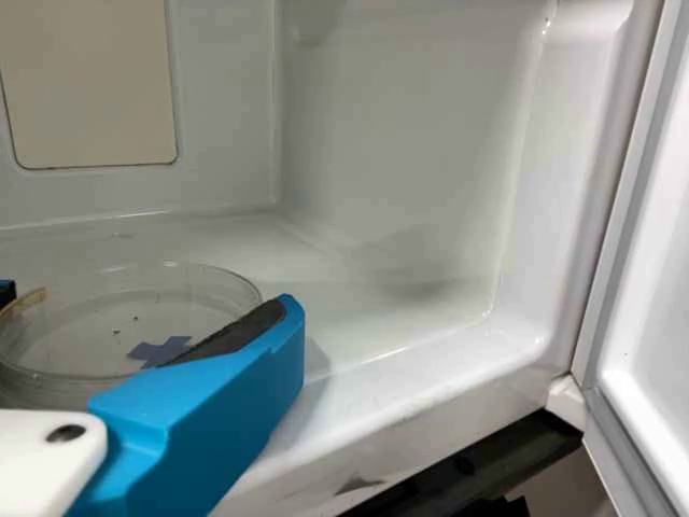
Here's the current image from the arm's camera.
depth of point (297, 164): 35.3 cm.
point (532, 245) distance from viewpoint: 19.9 cm.
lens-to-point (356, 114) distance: 28.6 cm.
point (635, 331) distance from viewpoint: 18.0 cm.
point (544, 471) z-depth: 19.9 cm.
